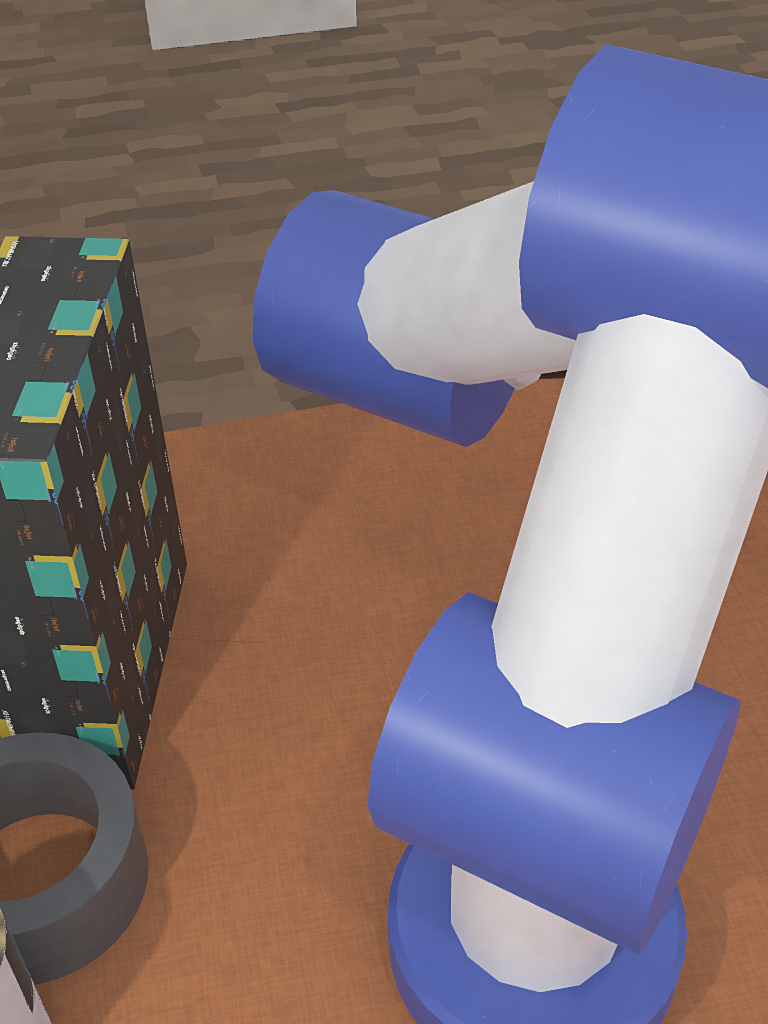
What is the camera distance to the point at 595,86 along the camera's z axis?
16.80 inches

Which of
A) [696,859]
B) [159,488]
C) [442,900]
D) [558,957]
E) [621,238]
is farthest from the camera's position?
[159,488]

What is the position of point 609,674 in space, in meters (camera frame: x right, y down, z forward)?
(0.080, 0.058, 0.458)

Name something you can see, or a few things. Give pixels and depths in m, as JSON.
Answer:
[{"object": "box", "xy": [82, 499], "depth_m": 0.567}]

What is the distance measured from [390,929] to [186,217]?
7.077ft

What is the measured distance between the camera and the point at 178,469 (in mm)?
857

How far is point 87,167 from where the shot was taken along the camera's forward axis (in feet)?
8.88

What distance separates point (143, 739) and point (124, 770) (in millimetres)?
31

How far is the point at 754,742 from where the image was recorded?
69.4cm

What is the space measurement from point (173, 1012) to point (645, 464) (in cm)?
34.4

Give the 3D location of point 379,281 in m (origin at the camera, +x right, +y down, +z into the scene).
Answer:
(-0.002, -0.107, 0.601)

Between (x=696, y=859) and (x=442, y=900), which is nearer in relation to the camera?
(x=442, y=900)

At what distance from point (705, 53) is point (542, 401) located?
8.038 feet

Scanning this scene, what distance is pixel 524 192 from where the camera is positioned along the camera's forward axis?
515 mm

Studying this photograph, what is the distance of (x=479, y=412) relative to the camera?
2.139 feet

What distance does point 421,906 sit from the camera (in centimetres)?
59.0

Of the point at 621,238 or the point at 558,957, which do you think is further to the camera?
the point at 558,957

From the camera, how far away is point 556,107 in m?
2.86
